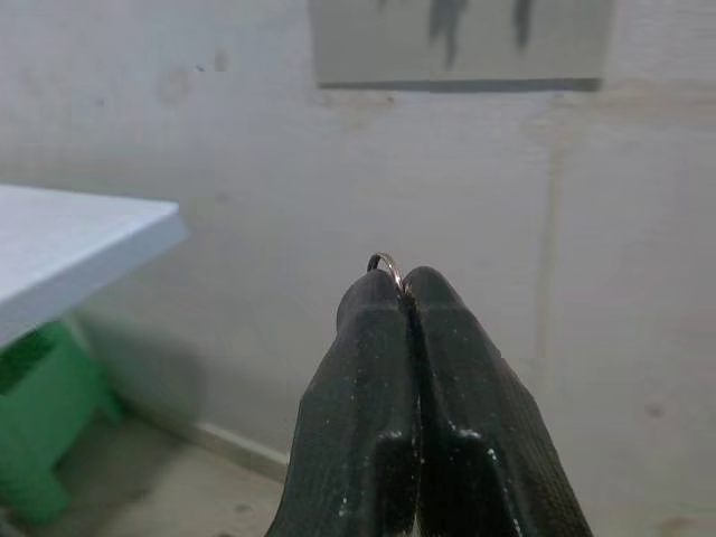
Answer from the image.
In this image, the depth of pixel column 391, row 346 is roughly 68 millimetres.
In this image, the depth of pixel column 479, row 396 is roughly 61 millimetres.
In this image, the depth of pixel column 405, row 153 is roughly 511 millimetres.
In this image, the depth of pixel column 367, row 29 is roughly 461 millimetres.
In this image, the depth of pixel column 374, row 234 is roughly 584 millimetres.
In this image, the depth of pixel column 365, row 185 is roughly 556 millimetres.
